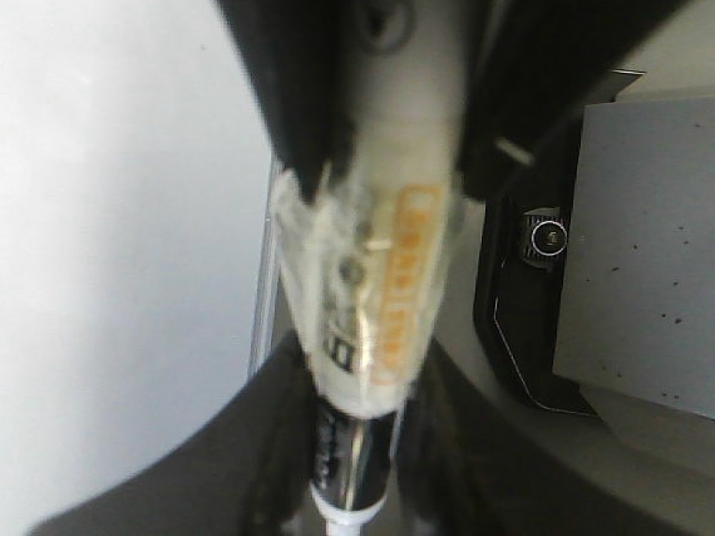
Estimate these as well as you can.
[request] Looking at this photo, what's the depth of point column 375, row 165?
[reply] about 6.7 cm
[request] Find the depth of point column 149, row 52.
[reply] about 30.0 cm
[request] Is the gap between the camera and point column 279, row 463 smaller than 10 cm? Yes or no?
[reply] yes
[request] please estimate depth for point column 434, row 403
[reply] about 9.0 cm
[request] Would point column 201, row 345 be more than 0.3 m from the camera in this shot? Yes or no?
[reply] yes
